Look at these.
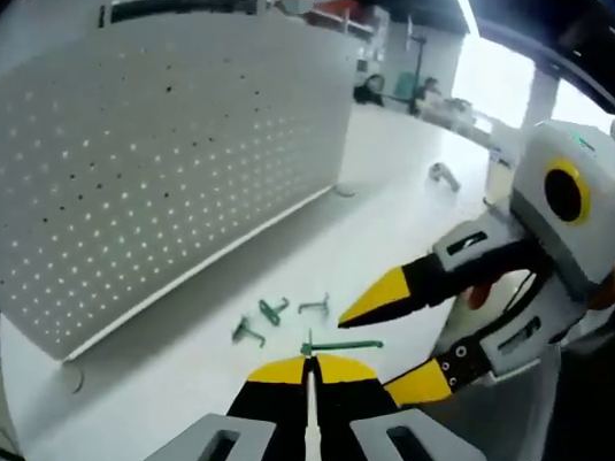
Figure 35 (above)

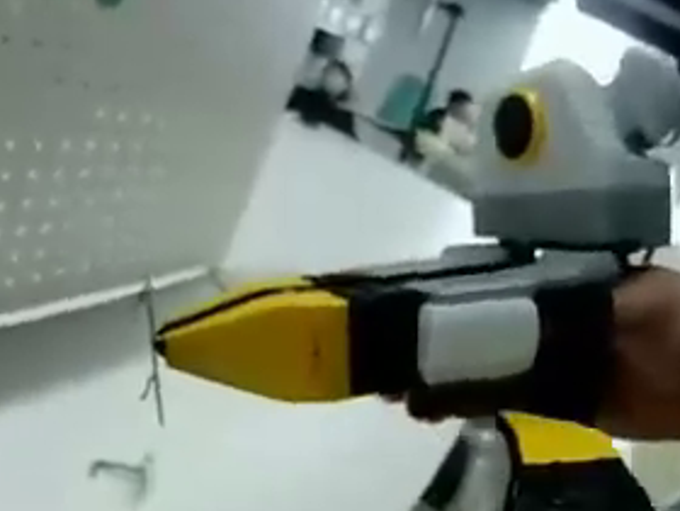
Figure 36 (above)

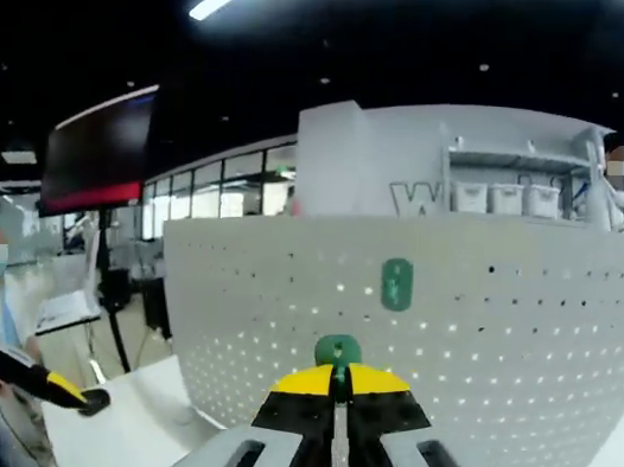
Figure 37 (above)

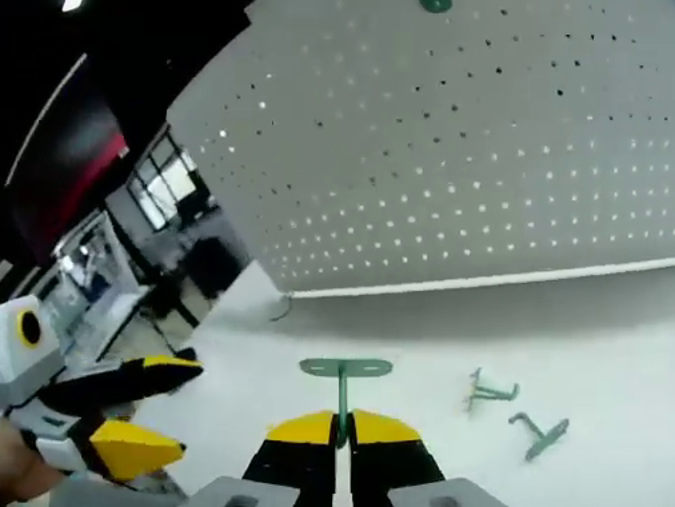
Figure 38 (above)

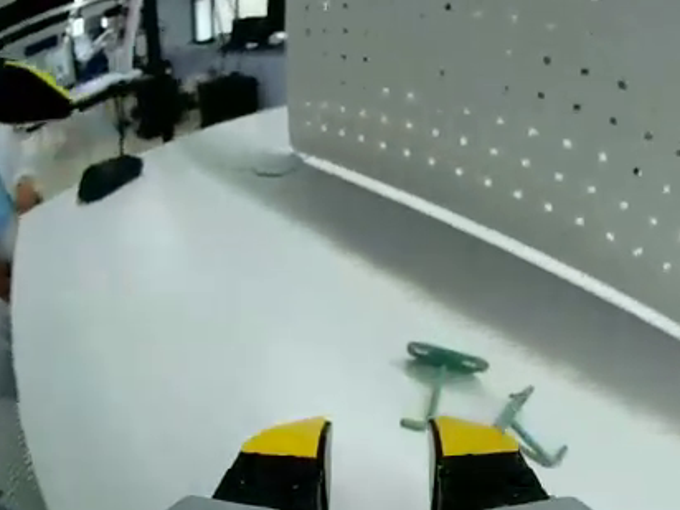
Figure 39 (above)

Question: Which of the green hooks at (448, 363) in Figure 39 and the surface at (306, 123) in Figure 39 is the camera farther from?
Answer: The surface at (306, 123) in Figure 39 is the farther one.

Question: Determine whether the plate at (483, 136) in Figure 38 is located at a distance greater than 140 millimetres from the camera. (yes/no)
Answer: yes

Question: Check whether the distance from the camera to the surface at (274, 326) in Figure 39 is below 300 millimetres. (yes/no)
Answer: yes

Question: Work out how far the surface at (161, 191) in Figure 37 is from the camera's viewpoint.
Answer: About 5265 millimetres from the camera.

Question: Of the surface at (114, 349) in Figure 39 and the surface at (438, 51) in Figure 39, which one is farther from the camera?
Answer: The surface at (438, 51) in Figure 39 is further away.

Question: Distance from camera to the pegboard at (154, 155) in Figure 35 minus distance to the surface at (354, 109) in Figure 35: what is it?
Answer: About -1264 millimetres.

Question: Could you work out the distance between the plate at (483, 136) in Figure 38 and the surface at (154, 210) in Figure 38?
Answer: ~5713 millimetres

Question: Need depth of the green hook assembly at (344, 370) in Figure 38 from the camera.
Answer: Around 129 millimetres.

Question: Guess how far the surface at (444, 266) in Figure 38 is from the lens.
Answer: The surface at (444, 266) in Figure 38 sits about 317 millimetres away.

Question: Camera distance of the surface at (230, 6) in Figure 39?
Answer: Estimated at 3931 millimetres.

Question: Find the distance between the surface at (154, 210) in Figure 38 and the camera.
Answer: I'd say 4555 millimetres.

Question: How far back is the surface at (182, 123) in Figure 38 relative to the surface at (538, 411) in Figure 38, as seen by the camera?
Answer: Something like 173 millimetres.

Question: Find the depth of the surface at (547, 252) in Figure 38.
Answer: It's about 246 millimetres away.

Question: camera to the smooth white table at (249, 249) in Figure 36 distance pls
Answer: I'd estimate 777 millimetres.

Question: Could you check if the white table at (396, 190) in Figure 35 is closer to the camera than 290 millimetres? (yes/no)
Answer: no

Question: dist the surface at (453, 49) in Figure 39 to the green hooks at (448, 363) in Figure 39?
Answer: That's roughly 214 millimetres.

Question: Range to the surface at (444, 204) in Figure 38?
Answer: It's about 272 millimetres away.

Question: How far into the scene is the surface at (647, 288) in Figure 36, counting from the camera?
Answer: I'd say 152 millimetres.

